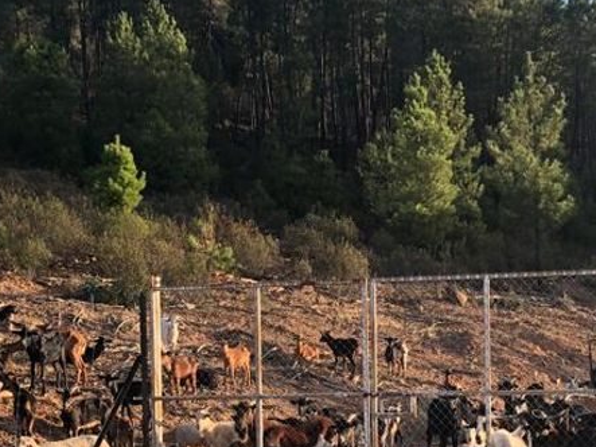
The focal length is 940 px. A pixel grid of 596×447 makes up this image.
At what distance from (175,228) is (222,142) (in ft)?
55.9

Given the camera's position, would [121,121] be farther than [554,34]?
No

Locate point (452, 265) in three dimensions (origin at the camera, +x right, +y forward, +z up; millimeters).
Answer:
(6433, 38650, -1761)

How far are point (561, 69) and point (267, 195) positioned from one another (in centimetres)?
2204

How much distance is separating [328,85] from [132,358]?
39.8 meters

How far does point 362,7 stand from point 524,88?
1274 cm

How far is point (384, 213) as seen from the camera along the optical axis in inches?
1534

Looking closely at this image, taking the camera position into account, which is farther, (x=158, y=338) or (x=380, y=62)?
(x=380, y=62)

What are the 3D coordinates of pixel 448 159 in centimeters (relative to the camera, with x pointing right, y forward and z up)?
(635, 3932, 268)

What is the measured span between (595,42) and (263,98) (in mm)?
19765

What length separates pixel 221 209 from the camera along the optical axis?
4004cm

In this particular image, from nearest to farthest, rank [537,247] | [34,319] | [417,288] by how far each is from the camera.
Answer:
[34,319], [417,288], [537,247]

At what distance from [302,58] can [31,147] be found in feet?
52.0

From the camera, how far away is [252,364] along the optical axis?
19.5 metres

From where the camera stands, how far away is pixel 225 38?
56.2m

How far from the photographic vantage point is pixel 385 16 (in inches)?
2091

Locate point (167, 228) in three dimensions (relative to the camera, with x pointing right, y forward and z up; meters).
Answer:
(-4.84, 35.43, -0.19)

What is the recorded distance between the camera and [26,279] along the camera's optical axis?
91.6 feet

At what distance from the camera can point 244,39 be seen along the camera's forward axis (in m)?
56.1

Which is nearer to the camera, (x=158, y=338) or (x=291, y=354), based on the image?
(x=158, y=338)

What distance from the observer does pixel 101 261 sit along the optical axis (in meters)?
30.7

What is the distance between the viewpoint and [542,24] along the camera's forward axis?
177ft

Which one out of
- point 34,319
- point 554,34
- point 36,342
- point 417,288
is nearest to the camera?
point 36,342
